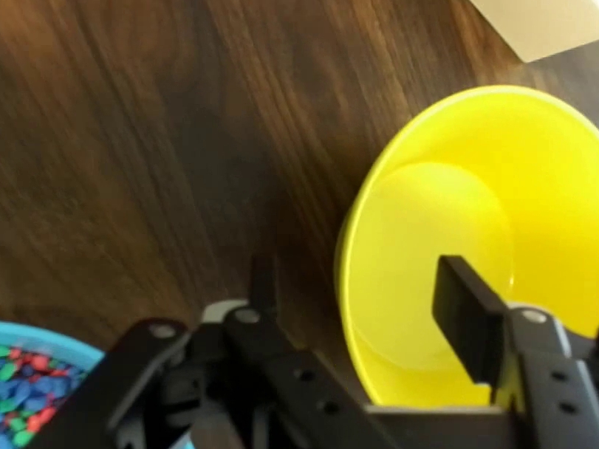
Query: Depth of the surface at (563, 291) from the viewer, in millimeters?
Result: The camera is 306 millimeters from the surface at (563, 291).
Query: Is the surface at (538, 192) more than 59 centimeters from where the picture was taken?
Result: No.
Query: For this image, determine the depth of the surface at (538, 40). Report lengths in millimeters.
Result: Around 323 millimeters.
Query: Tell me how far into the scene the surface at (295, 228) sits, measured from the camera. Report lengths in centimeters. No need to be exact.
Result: Maybe 29 centimeters.
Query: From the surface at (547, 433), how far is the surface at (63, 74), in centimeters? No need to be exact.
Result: Roughly 23 centimeters in a straight line.
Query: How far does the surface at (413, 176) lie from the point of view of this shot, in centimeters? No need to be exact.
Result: Roughly 30 centimeters.
